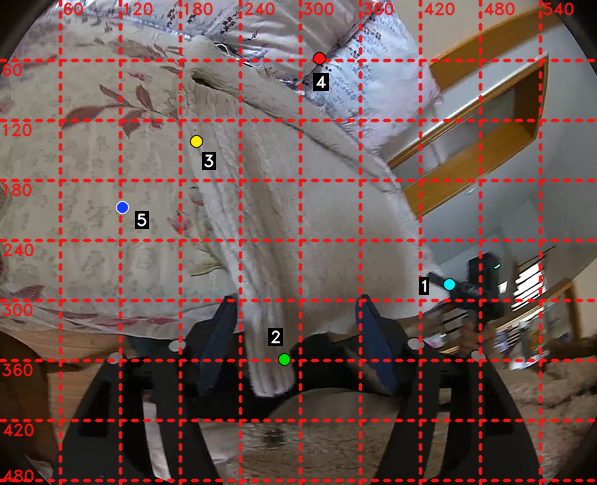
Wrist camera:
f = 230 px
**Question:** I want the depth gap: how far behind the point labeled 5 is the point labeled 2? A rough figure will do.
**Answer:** By about 1 inch.

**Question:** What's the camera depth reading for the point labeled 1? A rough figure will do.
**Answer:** 13 inches from the camera.

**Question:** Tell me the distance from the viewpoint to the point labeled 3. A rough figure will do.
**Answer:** It's roughly 5 inches from the lens.

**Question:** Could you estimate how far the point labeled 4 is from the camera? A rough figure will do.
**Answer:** The camera is 16 inches from the point labeled 4.

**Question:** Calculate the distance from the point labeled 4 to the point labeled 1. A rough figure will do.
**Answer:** Approximately 22 inches.

